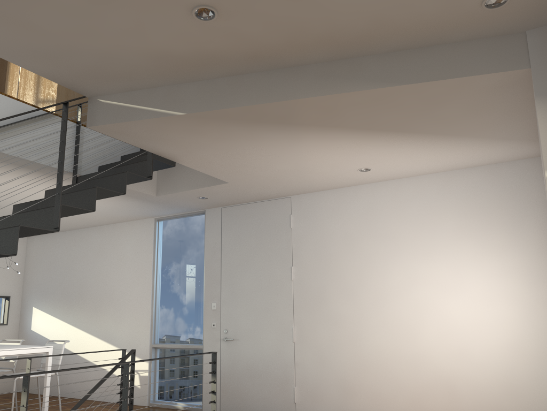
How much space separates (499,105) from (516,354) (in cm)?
196

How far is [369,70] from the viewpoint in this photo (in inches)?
104

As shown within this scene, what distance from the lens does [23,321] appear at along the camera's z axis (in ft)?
22.4

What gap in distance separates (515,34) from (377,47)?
701 millimetres

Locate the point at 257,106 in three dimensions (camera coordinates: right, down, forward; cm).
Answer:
(-10, -66, 280)

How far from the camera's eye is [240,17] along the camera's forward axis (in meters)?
2.29

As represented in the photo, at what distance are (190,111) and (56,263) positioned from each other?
4.74m

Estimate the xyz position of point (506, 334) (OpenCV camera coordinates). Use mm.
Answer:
(1818, 905, 3693)

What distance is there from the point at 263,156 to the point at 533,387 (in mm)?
2677

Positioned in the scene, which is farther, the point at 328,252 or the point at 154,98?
the point at 328,252

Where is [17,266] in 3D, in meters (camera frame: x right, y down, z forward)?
(-3.76, 0.71, 6.95)

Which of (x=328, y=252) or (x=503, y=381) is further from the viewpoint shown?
(x=328, y=252)

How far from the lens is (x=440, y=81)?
2.52 meters

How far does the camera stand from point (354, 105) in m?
2.80

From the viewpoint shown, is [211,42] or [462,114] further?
[462,114]

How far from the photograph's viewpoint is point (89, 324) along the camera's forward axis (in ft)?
20.1

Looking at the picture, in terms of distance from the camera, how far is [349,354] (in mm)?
4304

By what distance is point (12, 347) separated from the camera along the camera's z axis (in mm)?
4633

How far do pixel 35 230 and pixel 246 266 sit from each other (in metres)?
2.58

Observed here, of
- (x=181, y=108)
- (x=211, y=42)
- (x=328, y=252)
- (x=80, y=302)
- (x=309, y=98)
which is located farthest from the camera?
(x=80, y=302)

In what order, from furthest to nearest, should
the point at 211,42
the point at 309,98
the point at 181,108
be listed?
the point at 181,108
the point at 309,98
the point at 211,42

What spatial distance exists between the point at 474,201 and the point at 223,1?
2769mm

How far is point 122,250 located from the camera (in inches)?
238
